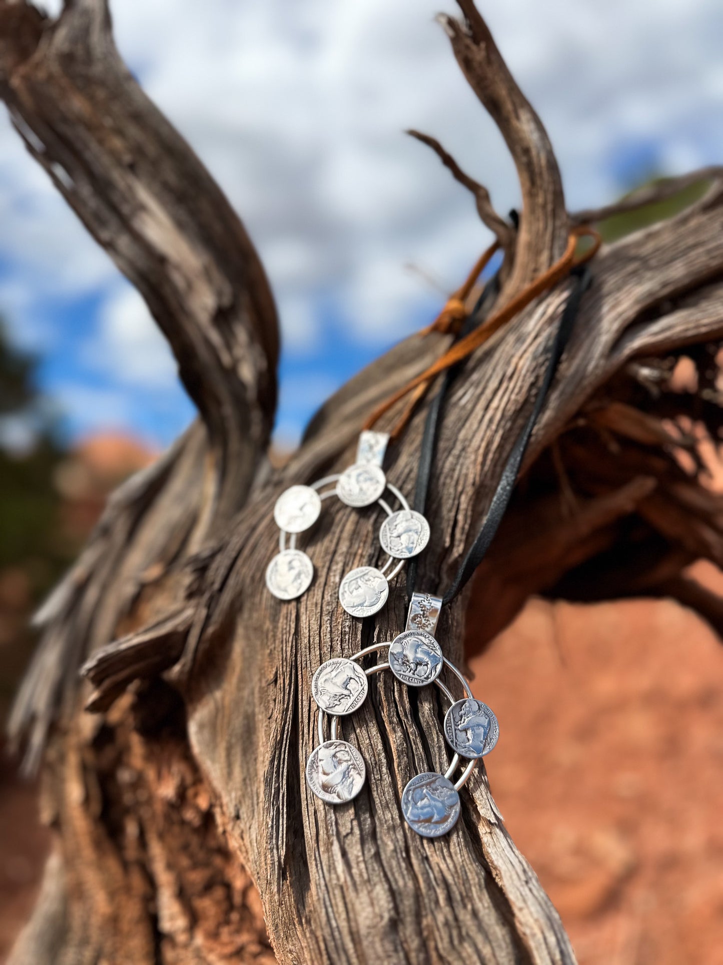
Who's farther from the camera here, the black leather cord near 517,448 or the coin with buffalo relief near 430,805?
the black leather cord
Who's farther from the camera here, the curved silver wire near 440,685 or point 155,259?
point 155,259
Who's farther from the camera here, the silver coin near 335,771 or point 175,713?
point 175,713
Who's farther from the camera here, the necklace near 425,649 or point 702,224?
point 702,224
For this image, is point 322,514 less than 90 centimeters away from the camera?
yes
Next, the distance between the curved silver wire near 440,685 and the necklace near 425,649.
1.3 centimeters
